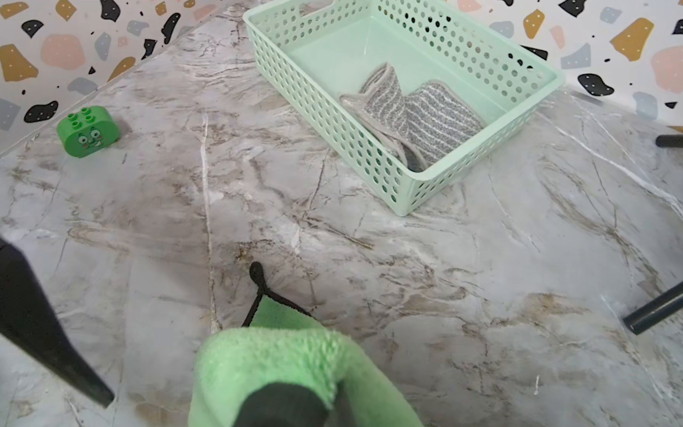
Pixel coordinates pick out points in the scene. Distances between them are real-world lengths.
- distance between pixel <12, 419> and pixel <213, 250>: 20 cm
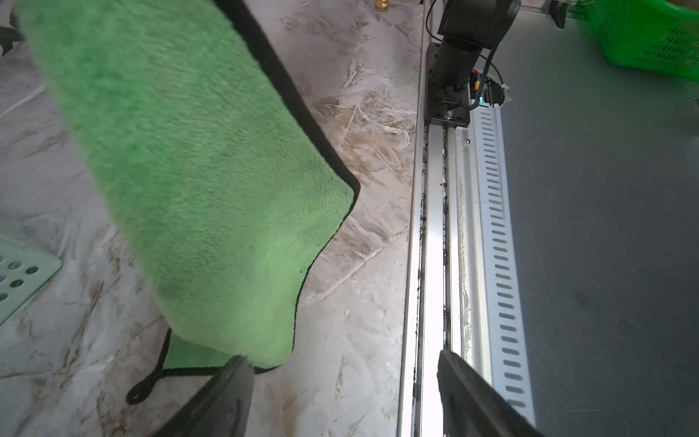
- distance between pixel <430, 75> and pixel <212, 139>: 45 cm
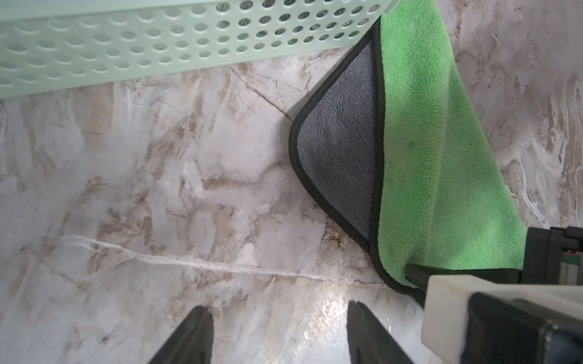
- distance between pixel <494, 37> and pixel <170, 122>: 36 cm
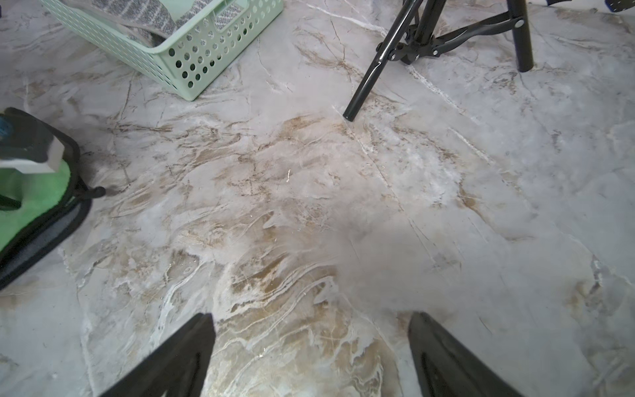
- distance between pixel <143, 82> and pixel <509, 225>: 53 cm
